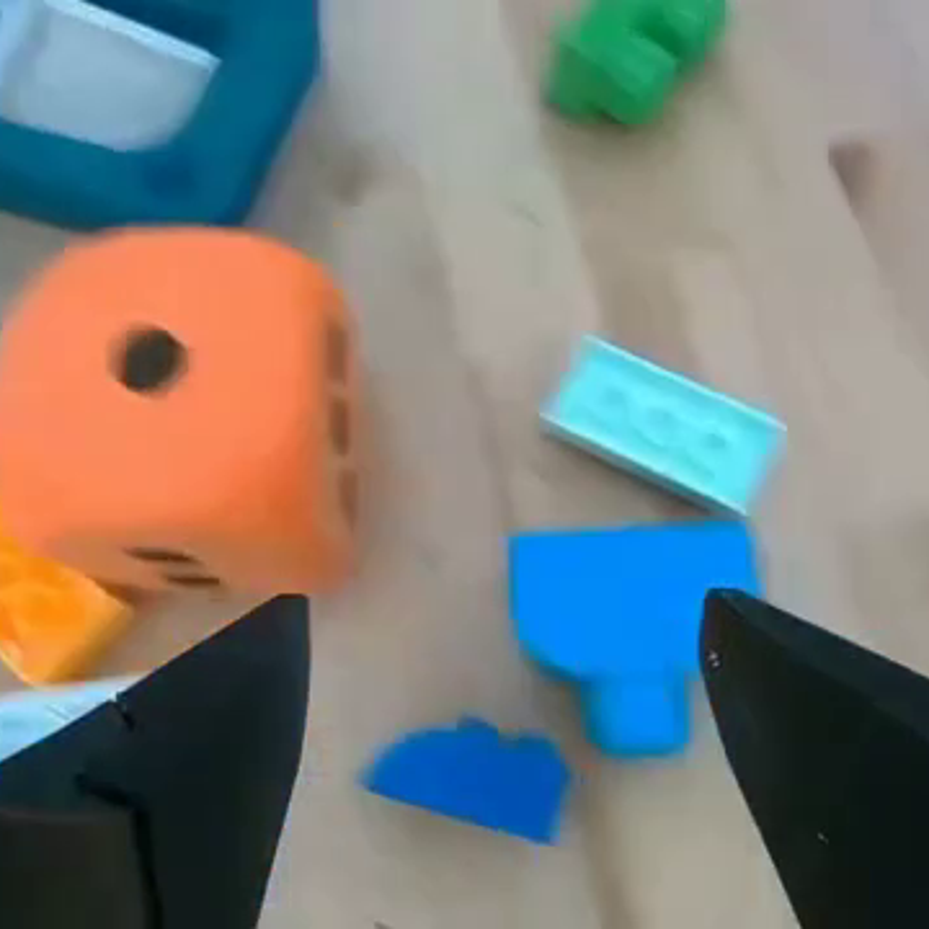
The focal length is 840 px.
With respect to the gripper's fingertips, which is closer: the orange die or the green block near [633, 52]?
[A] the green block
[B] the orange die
B
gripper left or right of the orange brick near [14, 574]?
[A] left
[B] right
B
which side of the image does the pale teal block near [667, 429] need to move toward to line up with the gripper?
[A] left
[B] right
A
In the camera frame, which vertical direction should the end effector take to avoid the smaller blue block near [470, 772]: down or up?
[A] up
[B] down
A
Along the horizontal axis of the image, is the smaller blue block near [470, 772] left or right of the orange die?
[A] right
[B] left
A
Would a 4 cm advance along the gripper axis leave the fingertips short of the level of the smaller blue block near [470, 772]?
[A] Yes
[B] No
A
